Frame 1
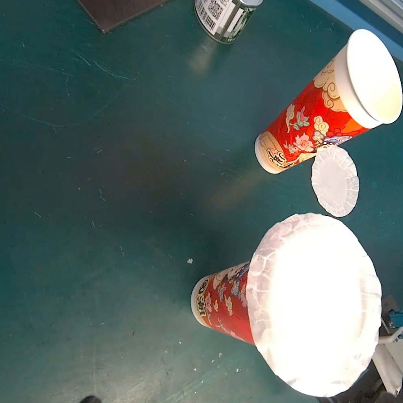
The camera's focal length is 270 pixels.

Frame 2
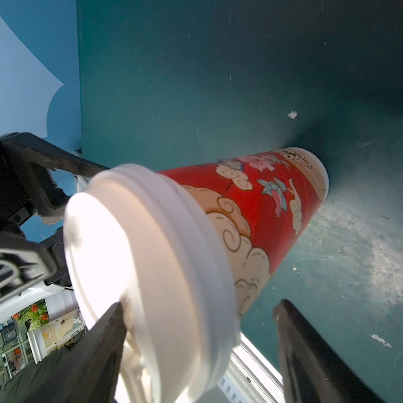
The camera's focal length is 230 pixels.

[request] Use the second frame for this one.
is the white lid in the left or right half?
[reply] left
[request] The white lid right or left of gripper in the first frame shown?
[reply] right
